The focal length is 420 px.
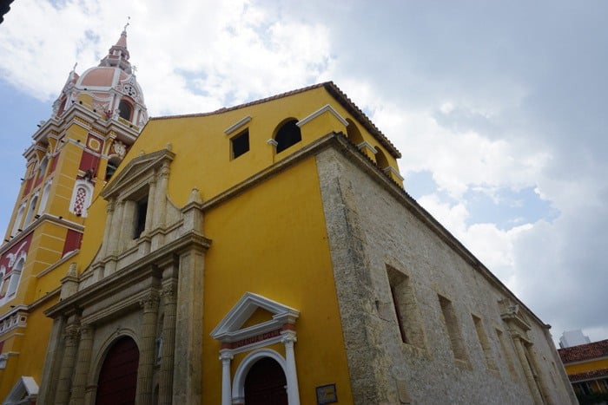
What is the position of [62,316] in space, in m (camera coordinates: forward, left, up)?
(13.17, 7.59, -3.57)

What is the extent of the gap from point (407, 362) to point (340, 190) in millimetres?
3375

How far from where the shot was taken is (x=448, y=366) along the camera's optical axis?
920 centimetres

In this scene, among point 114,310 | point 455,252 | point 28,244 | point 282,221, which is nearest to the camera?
point 282,221

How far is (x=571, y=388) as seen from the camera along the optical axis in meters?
23.7

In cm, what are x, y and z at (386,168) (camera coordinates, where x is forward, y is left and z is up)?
(1309, -258, 106)

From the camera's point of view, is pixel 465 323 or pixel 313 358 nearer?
pixel 313 358

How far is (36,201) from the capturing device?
20.6m

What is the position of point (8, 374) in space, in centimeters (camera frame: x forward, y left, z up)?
(1447, 1019, -592)

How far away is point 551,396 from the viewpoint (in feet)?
55.2

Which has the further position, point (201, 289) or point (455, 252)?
point (455, 252)

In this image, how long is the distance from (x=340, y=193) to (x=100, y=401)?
8.53 metres

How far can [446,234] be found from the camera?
1342 centimetres

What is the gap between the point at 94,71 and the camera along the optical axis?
27.7 metres

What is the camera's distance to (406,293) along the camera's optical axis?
30.5 feet

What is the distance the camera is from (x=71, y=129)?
2161 centimetres

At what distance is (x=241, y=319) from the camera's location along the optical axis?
843 centimetres

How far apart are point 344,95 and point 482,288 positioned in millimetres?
9495

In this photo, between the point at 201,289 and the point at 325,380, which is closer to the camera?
the point at 325,380

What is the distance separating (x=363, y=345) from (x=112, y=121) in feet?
69.0

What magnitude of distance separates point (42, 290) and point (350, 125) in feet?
44.0

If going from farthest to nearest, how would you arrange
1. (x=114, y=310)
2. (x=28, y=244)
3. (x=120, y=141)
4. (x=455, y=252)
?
(x=120, y=141) → (x=28, y=244) → (x=455, y=252) → (x=114, y=310)

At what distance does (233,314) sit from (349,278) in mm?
2684
